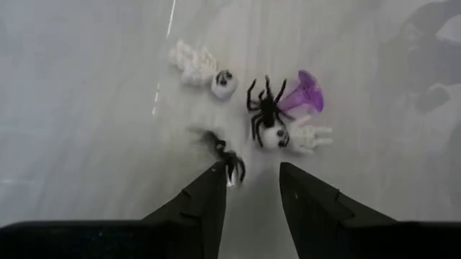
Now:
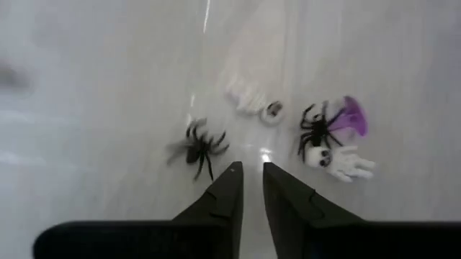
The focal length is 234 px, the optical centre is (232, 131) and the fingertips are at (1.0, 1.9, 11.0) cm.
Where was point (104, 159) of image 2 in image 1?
out of view
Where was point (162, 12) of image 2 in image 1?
out of view
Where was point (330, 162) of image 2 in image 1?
[289, 140]
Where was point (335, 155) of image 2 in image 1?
[291, 130]
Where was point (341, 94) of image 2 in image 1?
[297, 70]
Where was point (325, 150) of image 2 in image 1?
[280, 130]
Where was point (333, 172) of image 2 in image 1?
[296, 149]
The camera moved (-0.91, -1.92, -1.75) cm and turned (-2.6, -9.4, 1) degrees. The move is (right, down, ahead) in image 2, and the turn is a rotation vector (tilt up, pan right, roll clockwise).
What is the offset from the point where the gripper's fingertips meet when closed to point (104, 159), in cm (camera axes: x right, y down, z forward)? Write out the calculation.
In image 1: out of view, so can't triangulate
Depth ≈ 12.5 cm
Right of the camera = (x - centre x) × depth / focal length = (104 - 232) × 12.5 / 234 = -6.8 cm
Down from the camera = (y - centre y) × depth / focal length = (159 - 131) × 12.5 / 234 = 1.5 cm
From the fingertips = (right, down, depth) - fingertips = (-6.8, 1.5, 12.5) - (1.0, 1.9, 11.0) = (-7.8, -0.4, 1.5) cm
Would closing now pinch that exact spot? no
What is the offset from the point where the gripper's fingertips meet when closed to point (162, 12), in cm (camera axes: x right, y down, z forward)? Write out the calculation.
In image 1: out of view, so can't triangulate
Depth ≈ 14.1 cm
Right of the camera ≈ -4.3 cm
Down from the camera ≈ -7.3 cm
From the fingertips = (right, down, depth) - fingertips = (-4.3, -7.3, 14.1) - (1.0, 1.9, 11.0) = (-5.3, -9.2, 3.1) cm
Would closing now pinch that exact spot? no
